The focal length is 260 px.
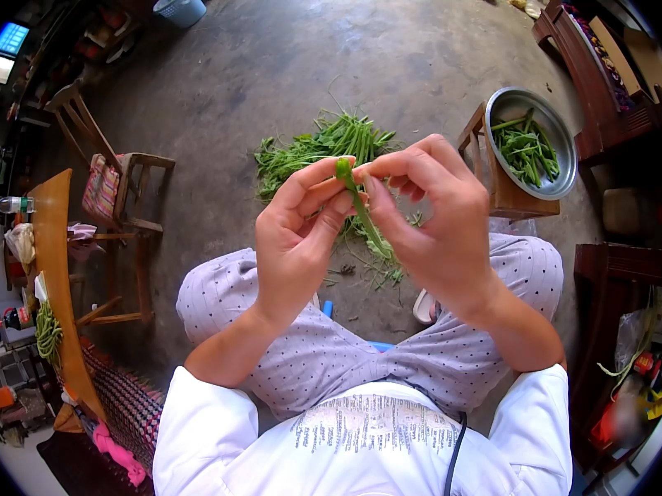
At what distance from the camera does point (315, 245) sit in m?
0.18

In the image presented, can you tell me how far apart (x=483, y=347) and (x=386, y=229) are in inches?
11.09

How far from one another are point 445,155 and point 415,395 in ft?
1.29

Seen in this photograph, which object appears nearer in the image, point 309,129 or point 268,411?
point 268,411

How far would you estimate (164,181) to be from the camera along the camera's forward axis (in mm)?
931

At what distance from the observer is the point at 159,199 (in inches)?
37.33

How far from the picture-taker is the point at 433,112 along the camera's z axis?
743 mm

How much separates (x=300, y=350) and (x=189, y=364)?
0.619 feet

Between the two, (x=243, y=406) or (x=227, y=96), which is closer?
(x=243, y=406)

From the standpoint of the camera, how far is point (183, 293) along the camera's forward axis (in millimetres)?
321

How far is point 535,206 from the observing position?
43.9 centimetres

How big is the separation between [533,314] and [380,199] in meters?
0.20

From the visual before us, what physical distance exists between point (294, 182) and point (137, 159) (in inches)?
36.36

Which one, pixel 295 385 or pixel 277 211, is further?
pixel 295 385

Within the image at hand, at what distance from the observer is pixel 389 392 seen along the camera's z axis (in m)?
0.37

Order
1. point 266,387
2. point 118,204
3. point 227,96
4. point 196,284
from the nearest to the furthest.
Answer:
1. point 196,284
2. point 266,387
3. point 118,204
4. point 227,96

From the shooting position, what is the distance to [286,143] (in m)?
0.82

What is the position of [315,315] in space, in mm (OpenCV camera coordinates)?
(-31, 133, 489)

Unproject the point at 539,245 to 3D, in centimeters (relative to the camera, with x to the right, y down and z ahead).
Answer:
(28.3, -0.3, 25.9)

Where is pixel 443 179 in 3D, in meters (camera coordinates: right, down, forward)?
(0.066, -0.040, 0.135)

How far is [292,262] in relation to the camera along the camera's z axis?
181mm

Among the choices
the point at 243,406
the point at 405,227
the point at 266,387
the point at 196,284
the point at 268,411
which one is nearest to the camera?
the point at 405,227

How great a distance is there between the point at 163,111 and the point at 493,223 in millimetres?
1485
